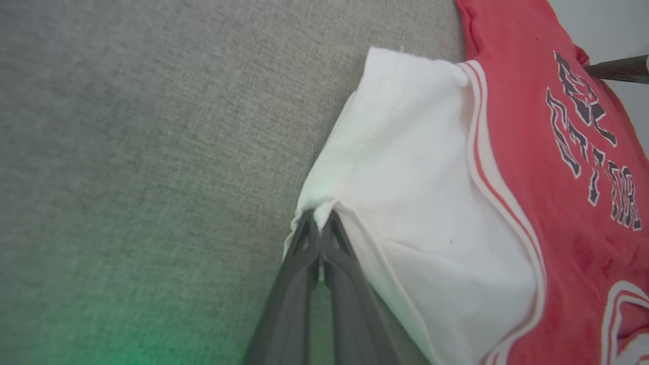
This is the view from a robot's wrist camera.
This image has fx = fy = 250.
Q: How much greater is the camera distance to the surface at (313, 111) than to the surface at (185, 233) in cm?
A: Roughly 2.1 centimeters.
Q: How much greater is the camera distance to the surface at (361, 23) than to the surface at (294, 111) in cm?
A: Roughly 2.0 centimeters.
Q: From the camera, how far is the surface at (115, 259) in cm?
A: Roughly 6.7 centimeters.
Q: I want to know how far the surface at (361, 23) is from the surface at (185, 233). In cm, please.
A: Roughly 11.2 centimeters.
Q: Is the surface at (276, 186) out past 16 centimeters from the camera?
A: Nope.
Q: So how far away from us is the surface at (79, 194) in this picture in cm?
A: Roughly 6.7 centimeters.
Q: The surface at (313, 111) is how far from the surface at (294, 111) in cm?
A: Roughly 0.7 centimeters.
